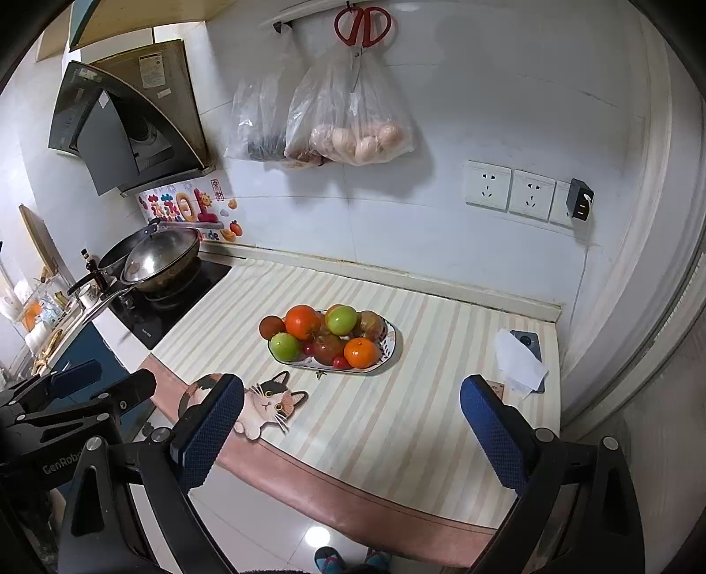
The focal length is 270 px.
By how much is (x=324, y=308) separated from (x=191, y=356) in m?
0.36

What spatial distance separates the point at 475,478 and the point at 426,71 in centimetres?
68.2

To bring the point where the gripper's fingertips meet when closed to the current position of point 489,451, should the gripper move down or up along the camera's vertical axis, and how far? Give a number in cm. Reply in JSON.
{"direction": "down", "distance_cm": 2.0}

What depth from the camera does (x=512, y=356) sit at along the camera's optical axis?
463 mm

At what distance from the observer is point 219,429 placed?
0.284ft

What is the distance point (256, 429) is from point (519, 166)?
2.238 ft

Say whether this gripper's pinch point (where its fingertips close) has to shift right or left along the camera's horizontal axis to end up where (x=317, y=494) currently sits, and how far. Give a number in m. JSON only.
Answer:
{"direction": "left", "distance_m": 0.054}

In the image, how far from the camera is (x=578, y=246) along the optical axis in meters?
0.41

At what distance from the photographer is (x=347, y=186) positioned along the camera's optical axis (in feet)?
1.88

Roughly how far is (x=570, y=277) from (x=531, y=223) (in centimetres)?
16.4

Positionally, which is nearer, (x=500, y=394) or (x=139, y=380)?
(x=139, y=380)

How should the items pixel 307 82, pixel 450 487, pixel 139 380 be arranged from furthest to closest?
1. pixel 307 82
2. pixel 450 487
3. pixel 139 380

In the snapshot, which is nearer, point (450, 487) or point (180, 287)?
point (450, 487)

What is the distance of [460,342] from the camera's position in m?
0.54

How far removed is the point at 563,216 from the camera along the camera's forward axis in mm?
386

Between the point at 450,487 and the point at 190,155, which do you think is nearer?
the point at 450,487

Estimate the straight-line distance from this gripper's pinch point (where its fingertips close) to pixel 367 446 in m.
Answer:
0.35

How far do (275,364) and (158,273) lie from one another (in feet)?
1.47

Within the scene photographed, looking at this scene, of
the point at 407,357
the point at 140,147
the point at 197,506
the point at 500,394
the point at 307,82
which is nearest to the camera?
the point at 307,82

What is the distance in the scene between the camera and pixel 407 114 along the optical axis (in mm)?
395

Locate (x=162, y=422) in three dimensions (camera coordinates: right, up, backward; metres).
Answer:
(-1.115, -0.725, -1.211)

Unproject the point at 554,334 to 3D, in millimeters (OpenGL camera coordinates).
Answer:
(482, -82, -509)

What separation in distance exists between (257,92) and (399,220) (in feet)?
1.33

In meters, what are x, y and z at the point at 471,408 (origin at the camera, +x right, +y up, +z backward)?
(0.052, -0.046, -0.102)

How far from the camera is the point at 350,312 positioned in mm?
515

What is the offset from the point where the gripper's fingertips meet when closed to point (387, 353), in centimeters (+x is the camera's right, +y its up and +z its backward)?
(7.0, -6.8, -39.7)

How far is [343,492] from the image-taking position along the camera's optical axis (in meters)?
0.35
